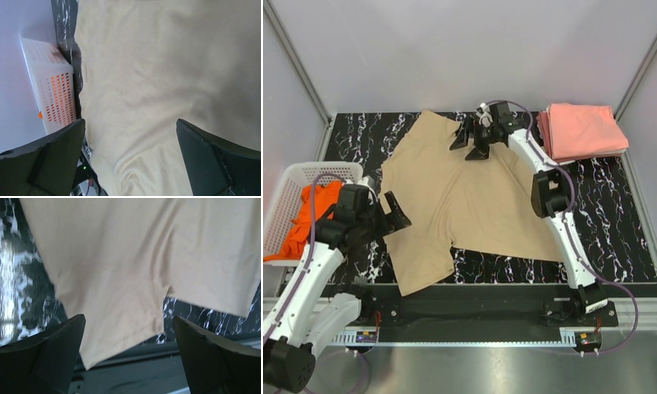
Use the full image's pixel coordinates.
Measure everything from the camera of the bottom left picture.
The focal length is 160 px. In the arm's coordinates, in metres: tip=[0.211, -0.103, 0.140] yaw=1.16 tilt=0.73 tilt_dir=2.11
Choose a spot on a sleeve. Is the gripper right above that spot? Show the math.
Sleeve: at (122, 320)
Going straight down, the gripper lands at: (92, 288)
Gap right in the picture ≈ 0.053 m
Gap up in the picture ≈ -0.067 m
Picture right, in the arm's axes = (cos(yaw), sin(yaw)) = (cos(1.16), sin(1.16)) = (0.399, 0.917)
Picture up, in the arm's axes = (-sin(yaw), cos(yaw)) = (-0.917, 0.399)
Move = gap right * picture right + gap up * picture up = 0.053 * (0.399, 0.917) + (-0.067) * (-0.917, 0.399) = (0.083, 0.022) m
Goal = tip + move = (0.211, -0.103) + (0.083, 0.022) = (0.294, -0.081) m
Distance to move = sqrt(0.083^2 + 0.022^2) = 0.086 m
Lined up (within 0.02 m)? 0.086 >= 0.02, so no
